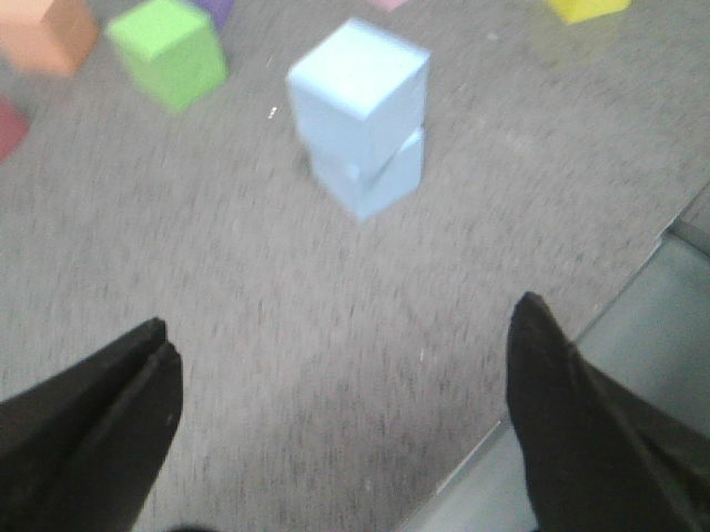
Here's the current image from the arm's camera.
**Question:** Which has the lower depth value, the spot at (570, 17) or the spot at (399, 123)?
**Answer:** The spot at (399, 123), I think.

**Question:** Estimate the camera's range to the spot at (200, 18). In cm, please. Roughly is fine.
**Answer:** I'd estimate 44 centimeters.

**Question:** Based on this photo, what's the distance between the spot at (202, 371) and the spot at (200, 18), in cm? Roughly is fine.
**Answer:** ~28 centimeters

**Question:** camera to the spot at (641, 156) distance pls
In cm, please. Roughly is fine.
**Answer:** 42 centimeters, roughly.

**Question:** Would you say the spot at (336, 88) lies more than 17 centimeters from where the camera is? Answer yes or no.
**Answer:** yes

**Question:** How do the spot at (2, 85) and the spot at (202, 371) compare, which is closer to the camera?
**Answer:** the spot at (202, 371)

